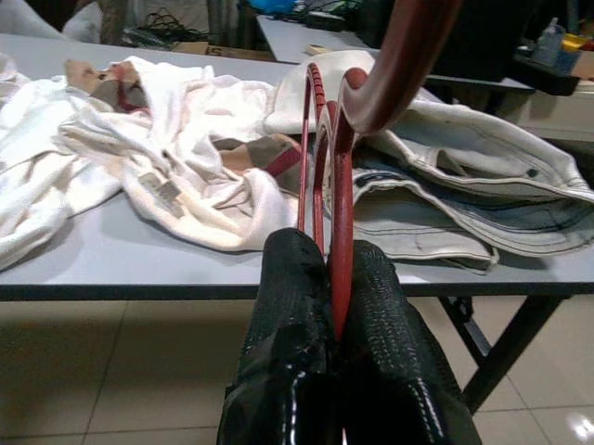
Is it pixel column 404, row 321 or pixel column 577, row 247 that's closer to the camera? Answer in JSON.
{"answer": "pixel column 404, row 321"}
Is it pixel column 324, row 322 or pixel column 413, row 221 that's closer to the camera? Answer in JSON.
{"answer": "pixel column 324, row 322"}
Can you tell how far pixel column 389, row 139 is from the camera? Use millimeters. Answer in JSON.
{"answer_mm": 320}
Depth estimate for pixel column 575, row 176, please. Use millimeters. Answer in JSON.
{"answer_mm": 326}
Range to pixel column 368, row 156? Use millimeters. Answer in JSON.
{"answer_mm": 332}
